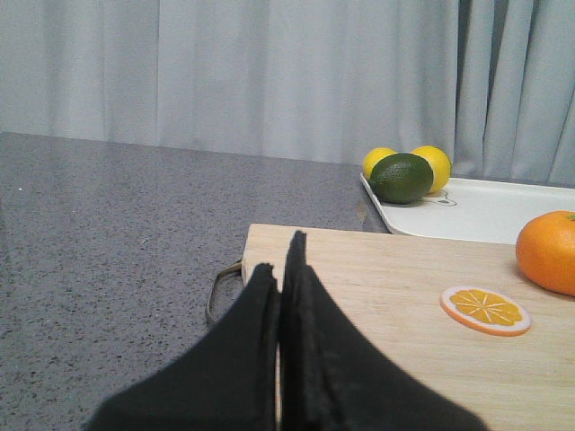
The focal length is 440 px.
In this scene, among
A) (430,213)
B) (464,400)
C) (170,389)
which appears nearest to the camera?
(170,389)

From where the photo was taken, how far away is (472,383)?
9.29 inches

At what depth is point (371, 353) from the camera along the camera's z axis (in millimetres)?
78

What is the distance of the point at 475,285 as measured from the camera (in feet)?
1.143

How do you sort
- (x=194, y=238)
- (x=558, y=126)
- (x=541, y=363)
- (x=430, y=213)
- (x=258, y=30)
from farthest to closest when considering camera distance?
1. (x=558, y=126)
2. (x=258, y=30)
3. (x=430, y=213)
4. (x=194, y=238)
5. (x=541, y=363)

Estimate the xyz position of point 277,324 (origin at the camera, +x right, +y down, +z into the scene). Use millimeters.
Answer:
(-3, 31, 105)

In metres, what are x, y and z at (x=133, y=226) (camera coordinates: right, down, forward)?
(-0.153, 0.031, 0.436)

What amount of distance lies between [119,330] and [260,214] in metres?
0.248

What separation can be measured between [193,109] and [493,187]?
1.677 ft

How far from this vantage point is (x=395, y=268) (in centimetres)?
36.4

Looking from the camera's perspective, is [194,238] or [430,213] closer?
[194,238]

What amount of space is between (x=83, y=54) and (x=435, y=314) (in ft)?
2.225

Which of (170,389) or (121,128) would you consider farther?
(121,128)

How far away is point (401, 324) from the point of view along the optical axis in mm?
284

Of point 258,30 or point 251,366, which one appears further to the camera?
point 258,30

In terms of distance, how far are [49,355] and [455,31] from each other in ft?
2.338

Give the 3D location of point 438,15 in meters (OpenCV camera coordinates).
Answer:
(0.244, -0.292, 0.721)

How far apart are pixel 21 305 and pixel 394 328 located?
24.3cm

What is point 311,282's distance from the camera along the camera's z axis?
0.343 feet

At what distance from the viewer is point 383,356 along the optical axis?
7.6 centimetres

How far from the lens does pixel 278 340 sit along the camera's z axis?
10.1 centimetres

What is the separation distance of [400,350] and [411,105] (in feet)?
1.946

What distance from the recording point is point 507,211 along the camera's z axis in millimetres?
597
